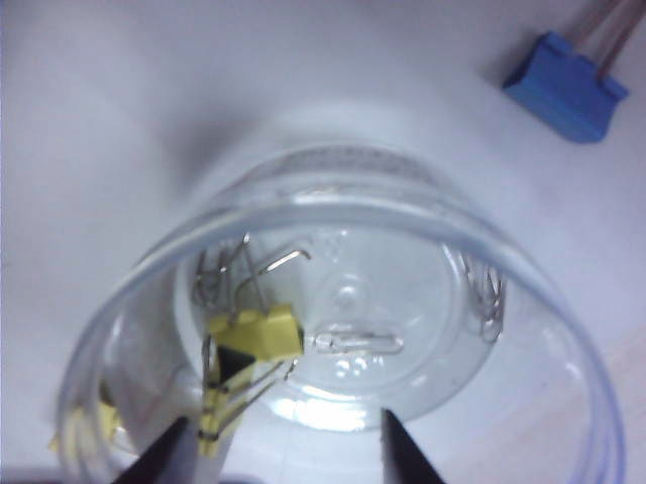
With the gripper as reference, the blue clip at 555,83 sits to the right.
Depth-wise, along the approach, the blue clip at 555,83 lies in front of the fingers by 5.0 cm.
